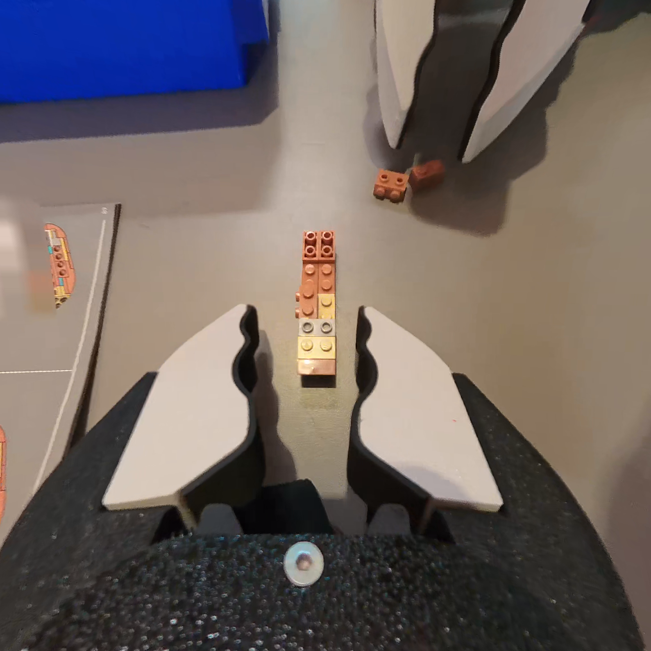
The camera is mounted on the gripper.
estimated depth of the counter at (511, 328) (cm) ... 16.0
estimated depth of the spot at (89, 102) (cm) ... 20.5
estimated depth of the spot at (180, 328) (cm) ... 15.8
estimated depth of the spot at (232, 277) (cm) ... 16.7
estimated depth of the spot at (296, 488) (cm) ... 13.5
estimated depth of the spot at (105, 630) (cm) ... 3.9
